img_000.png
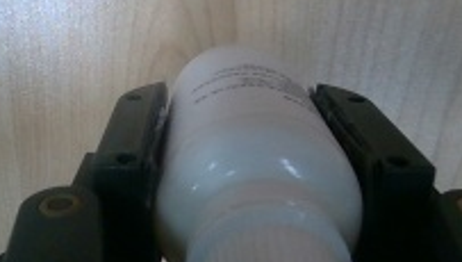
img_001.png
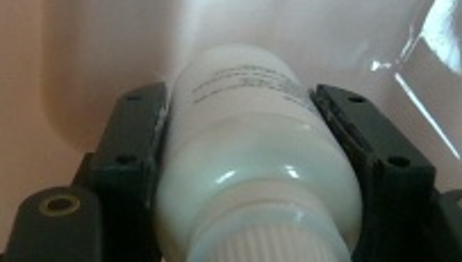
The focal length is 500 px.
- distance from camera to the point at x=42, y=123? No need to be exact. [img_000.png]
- The distance between the lens and the point at x=42, y=123 is 14 centimetres.
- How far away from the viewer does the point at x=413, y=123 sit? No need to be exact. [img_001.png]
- The point at x=413, y=123 has a depth from the camera of 14 centimetres.
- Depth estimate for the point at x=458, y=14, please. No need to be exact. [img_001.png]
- The depth of the point at x=458, y=14 is 13 centimetres.
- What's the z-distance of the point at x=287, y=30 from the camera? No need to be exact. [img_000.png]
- Along the camera's viewing axis, the point at x=287, y=30 is 14 centimetres out.
